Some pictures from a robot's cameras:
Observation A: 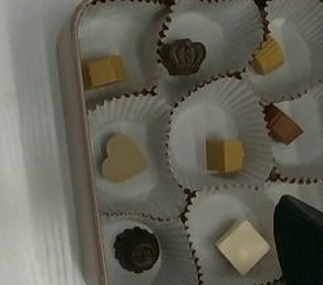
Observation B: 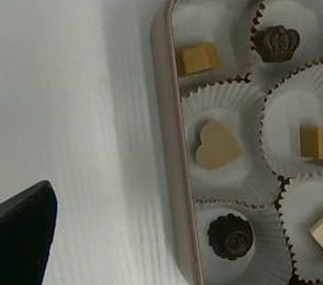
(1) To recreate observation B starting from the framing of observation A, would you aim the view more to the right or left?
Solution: left
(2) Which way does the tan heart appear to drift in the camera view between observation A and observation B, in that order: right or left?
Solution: right
